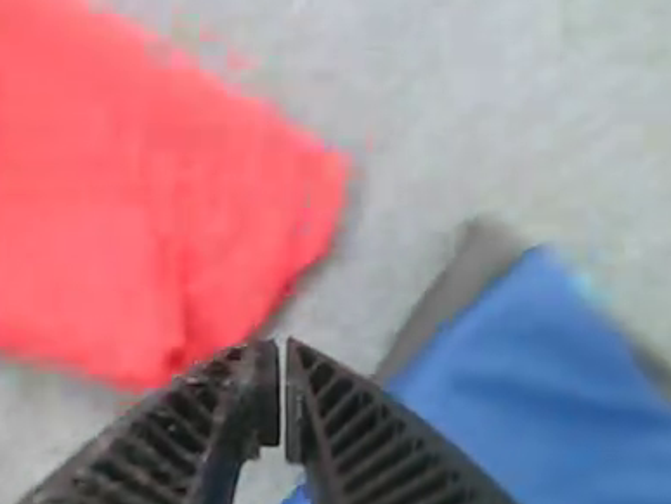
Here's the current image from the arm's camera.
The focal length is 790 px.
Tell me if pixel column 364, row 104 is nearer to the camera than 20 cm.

No.

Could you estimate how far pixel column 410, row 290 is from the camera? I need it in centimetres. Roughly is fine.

33 cm.

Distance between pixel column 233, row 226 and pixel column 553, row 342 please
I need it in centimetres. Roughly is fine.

13 cm.

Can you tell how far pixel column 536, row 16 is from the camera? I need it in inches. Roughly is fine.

14 in.

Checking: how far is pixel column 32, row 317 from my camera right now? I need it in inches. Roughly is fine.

11 in.

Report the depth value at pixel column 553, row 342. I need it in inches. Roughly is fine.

12 in.

